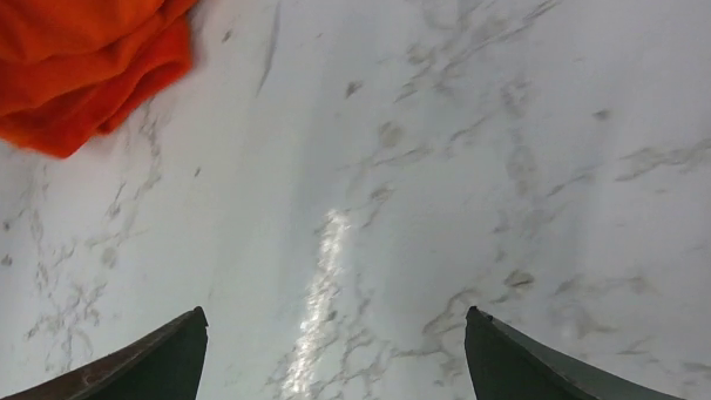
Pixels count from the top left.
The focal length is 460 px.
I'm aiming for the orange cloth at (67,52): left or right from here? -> Left, judging by the image.
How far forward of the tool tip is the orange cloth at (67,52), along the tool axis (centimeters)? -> 15.8 centimeters forward.
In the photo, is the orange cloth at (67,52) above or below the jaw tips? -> The orange cloth at (67,52) appears above the jaw tips in the photo.
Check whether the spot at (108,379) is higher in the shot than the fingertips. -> No.
